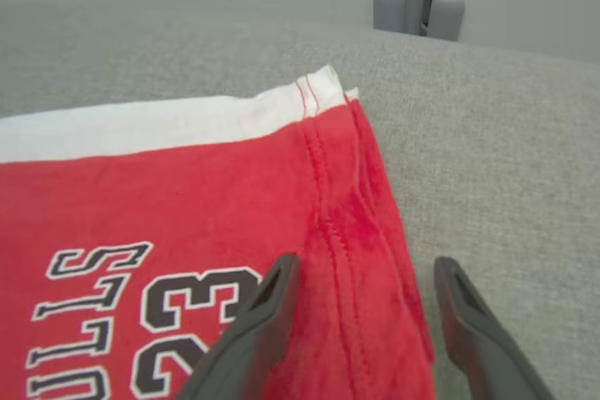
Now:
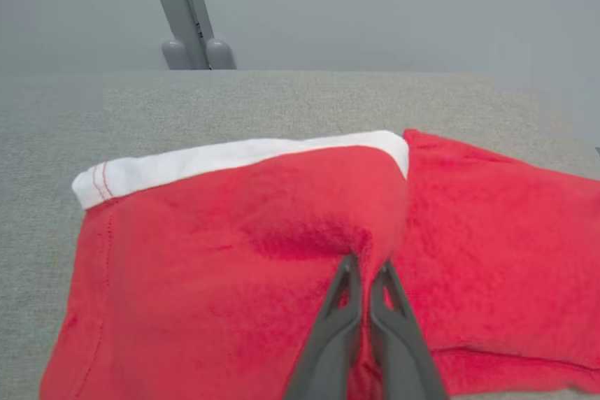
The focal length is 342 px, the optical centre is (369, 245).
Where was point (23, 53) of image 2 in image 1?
out of view
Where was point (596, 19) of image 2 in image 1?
out of view
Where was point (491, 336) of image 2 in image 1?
out of view
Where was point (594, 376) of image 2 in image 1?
out of view
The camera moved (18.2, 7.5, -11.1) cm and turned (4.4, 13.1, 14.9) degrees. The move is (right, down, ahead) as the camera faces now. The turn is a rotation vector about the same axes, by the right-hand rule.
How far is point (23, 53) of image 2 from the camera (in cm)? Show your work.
Same point in image 1: out of view, so can't triangulate
Estimated depth ≈ 51.5 cm
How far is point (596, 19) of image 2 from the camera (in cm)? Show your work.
Same point in image 1: out of view, so can't triangulate
Estimated depth ≈ 53.6 cm
